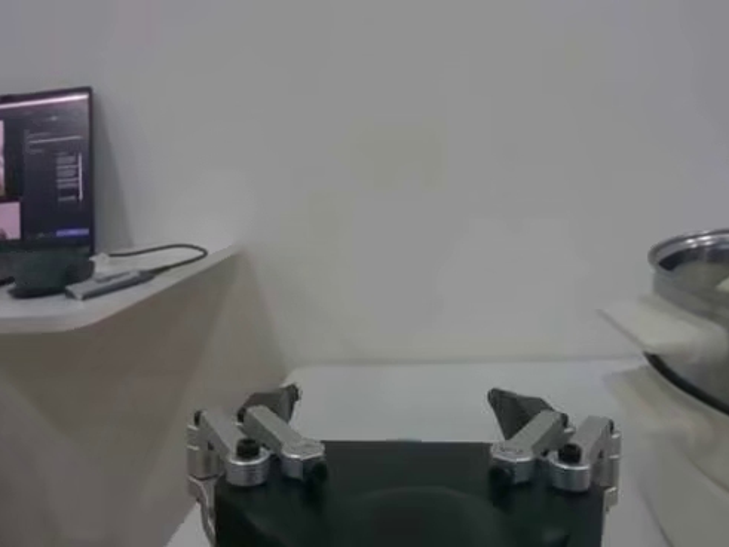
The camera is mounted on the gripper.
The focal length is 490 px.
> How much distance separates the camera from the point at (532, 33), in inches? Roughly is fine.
About 24 inches
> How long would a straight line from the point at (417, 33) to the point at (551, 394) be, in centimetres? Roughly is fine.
About 50 centimetres
